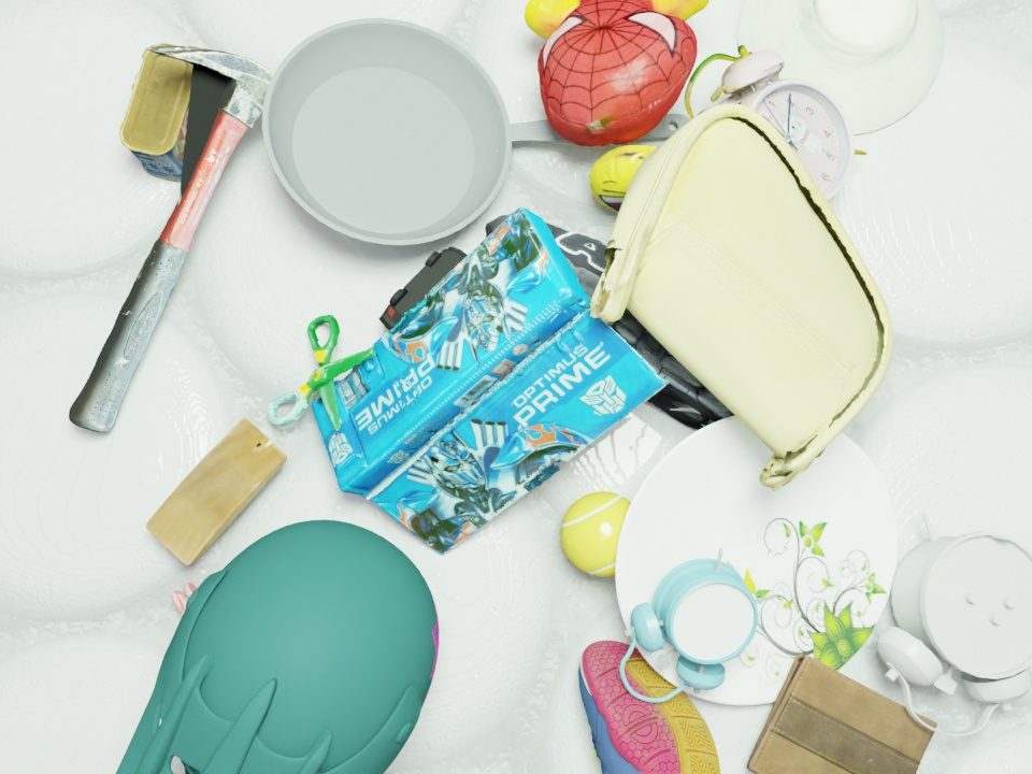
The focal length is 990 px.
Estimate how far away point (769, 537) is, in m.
0.745
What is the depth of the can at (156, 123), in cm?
82.7
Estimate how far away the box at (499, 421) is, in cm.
73.0
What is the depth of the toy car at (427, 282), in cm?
80.9
